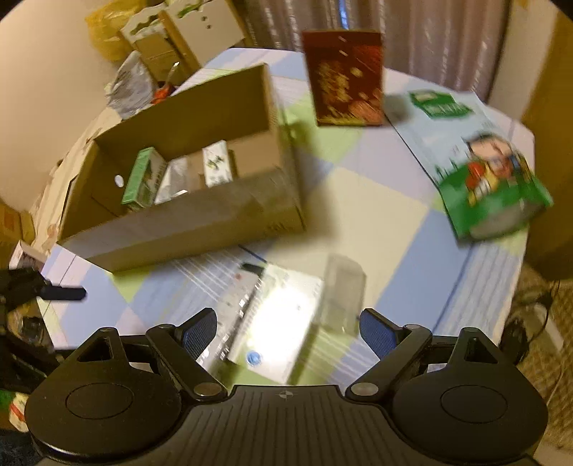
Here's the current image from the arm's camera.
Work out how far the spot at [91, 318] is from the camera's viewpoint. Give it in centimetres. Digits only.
36.4
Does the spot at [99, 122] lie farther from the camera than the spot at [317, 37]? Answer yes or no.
yes
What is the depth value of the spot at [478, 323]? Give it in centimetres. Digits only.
24.0
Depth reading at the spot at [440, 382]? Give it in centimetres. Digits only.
5.4
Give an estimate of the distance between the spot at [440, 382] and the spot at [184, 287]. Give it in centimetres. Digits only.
34.3
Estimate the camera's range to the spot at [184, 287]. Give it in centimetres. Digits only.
34.7
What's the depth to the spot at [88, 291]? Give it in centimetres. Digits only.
38.8
